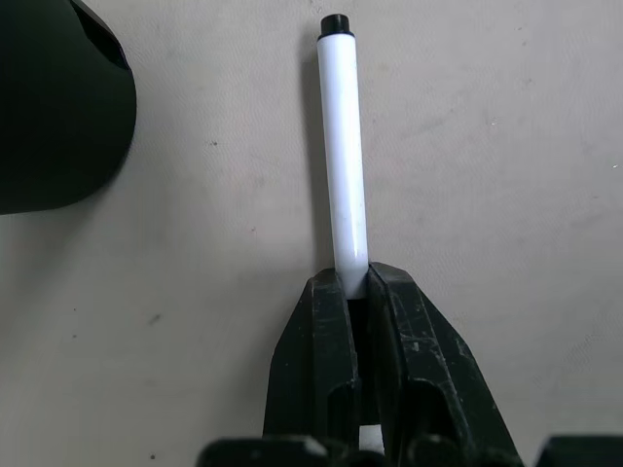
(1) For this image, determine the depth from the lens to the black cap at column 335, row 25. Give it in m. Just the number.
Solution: 0.088
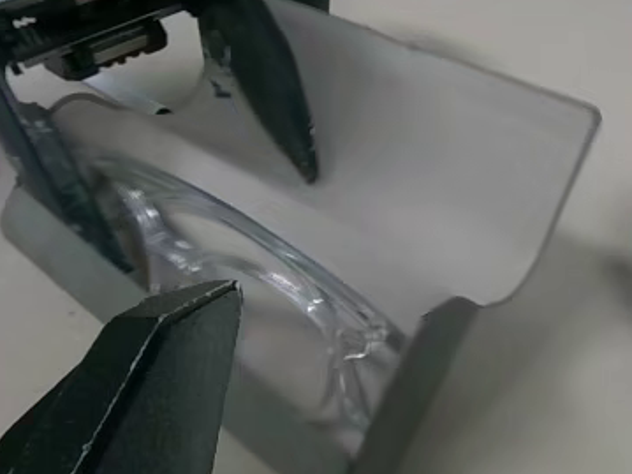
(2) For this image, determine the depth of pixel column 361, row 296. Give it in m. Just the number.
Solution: 0.192
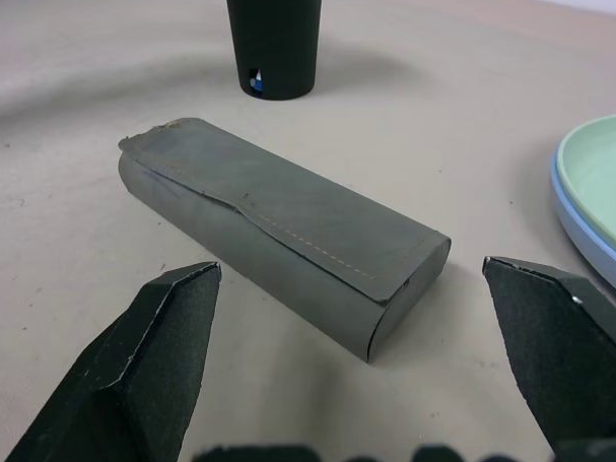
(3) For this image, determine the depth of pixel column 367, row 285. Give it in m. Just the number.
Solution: 0.127
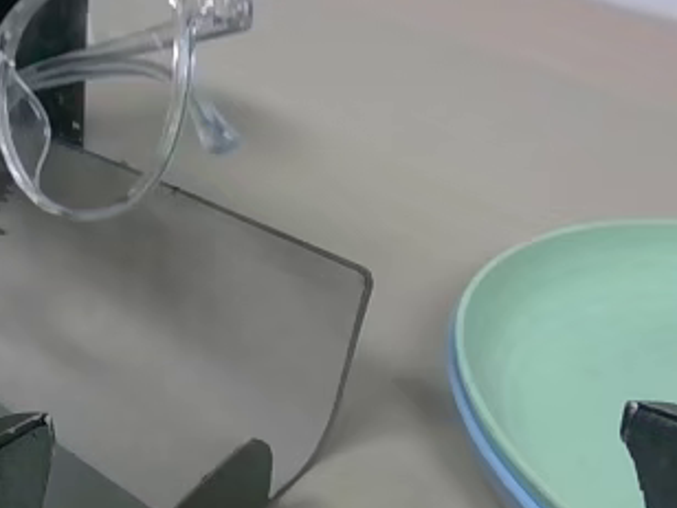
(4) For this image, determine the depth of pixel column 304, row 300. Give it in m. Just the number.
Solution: 0.230
